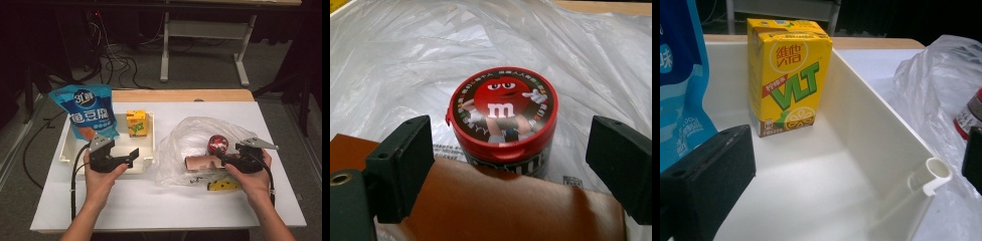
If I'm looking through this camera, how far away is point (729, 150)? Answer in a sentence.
The depth of point (729, 150) is 7.5 cm.
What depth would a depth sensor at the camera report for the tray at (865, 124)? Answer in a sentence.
From the viewpoint of this photo, the tray at (865, 124) is 20.9 cm away.
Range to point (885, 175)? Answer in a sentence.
The camera depth at point (885, 175) is 19.5 cm.
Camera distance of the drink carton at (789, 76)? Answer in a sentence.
Seen from the camera, the drink carton at (789, 76) lies at a depth of 19.5 cm.
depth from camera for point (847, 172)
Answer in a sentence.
From the viewpoint of this photo, point (847, 172) is 22.2 cm away.
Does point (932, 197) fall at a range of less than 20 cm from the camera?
yes
